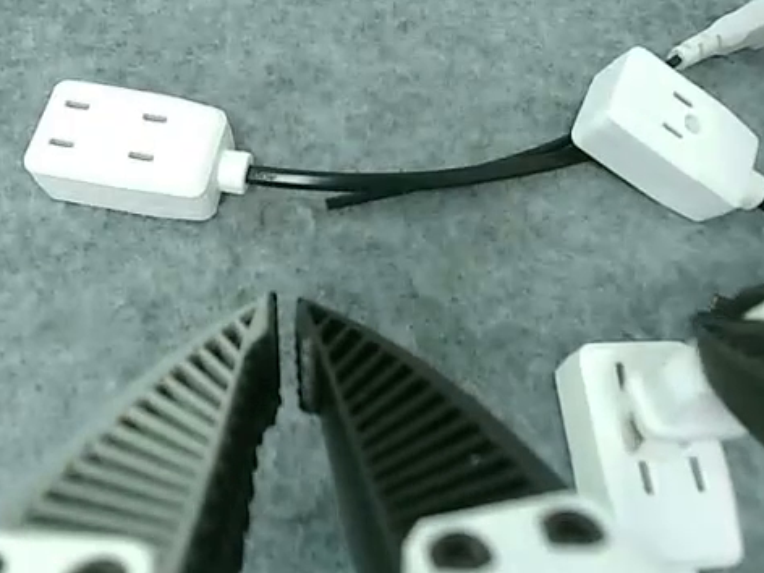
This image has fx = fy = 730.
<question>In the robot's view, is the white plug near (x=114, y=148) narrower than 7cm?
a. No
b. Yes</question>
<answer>b.</answer>
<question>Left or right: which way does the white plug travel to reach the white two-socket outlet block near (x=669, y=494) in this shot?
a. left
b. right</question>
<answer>b.</answer>
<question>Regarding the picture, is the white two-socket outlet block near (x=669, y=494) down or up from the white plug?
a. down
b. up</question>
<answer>a.</answer>
